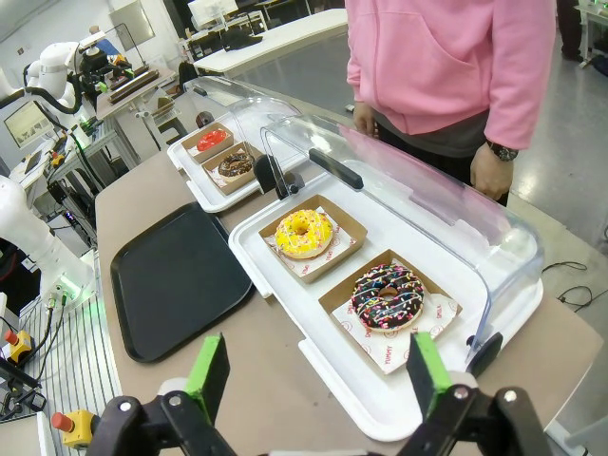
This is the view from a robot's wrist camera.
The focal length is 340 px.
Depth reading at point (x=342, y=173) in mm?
350
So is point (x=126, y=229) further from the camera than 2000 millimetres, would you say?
Nope.
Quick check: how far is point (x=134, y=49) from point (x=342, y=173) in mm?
5347
